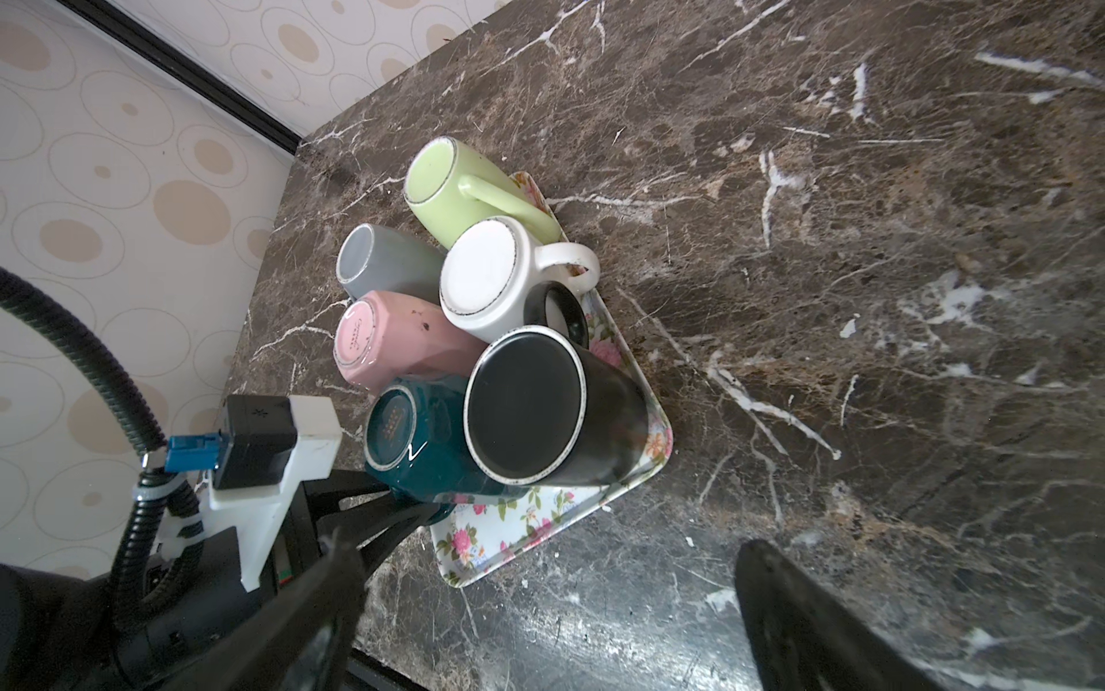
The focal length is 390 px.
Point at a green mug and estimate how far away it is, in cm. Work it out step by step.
Position in the image: (458, 190)
Edge pixels: (443, 246), (507, 176)
Size in pixels = √((507 - 443)² + (246 - 176)²) = 95 px
Real size ≈ 7.4 cm
Depth = focal length · real size / size in pixels = 390 · 7.4 / 95 = 30.4 cm
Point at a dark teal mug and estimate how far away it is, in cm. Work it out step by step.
Position in the image: (416, 447)
Edge pixels: (440, 379), (447, 502)
Size in pixels = √((447 - 440)² + (502 - 379)²) = 123 px
Real size ≈ 7.3 cm
Depth = focal length · real size / size in pixels = 390 · 7.3 / 123 = 23.1 cm
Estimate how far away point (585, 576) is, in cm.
26.1
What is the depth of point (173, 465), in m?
0.160
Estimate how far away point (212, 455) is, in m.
0.164
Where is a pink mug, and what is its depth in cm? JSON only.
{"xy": [397, 337], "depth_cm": 27.0}
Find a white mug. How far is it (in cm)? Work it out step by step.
Position in the image: (496, 260)
Edge pixels: (440, 304), (564, 242)
Size in pixels = √((564 - 440)² + (304 - 242)²) = 139 px
Real size ≈ 9.9 cm
Depth = focal length · real size / size in pixels = 390 · 9.9 / 139 = 27.8 cm
